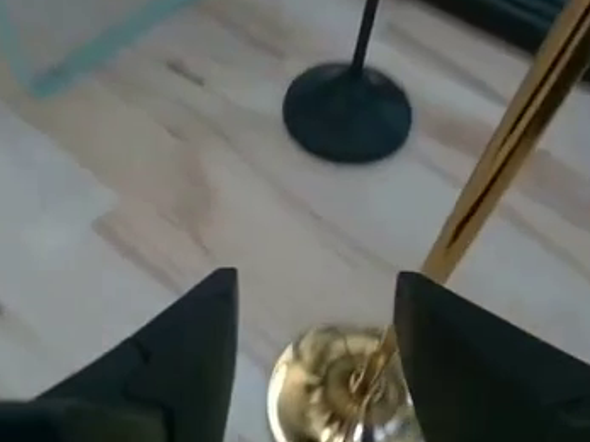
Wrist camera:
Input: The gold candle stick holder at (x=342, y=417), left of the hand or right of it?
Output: Right.
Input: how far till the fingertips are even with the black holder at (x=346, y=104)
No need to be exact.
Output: ~19 centimeters.
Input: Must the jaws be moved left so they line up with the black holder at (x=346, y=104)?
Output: No.
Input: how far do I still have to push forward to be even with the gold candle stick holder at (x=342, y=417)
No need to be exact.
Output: ~7 centimeters.
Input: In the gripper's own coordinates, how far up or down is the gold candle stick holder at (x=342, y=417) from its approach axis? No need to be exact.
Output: 9 centimeters down.
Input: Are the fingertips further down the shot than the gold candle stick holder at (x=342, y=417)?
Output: No.
